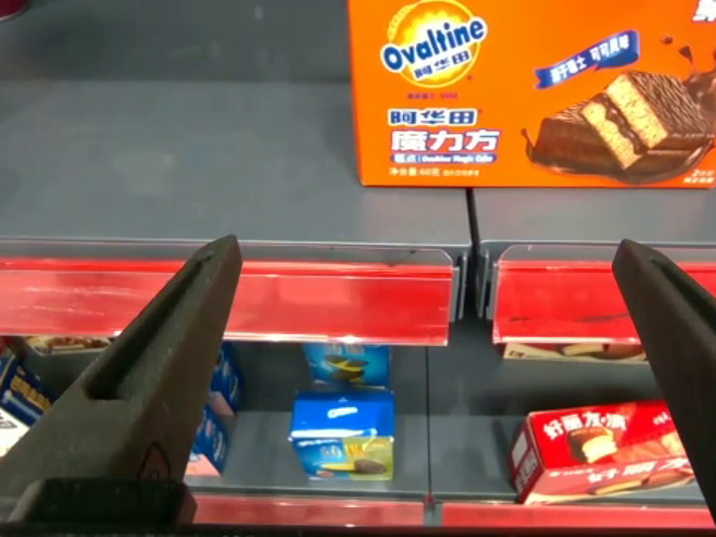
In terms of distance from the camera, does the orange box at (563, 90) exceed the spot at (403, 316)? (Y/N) N
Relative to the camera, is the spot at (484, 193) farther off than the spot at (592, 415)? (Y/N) N
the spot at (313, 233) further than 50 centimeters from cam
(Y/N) N
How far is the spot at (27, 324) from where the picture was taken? around 24.5 centimeters
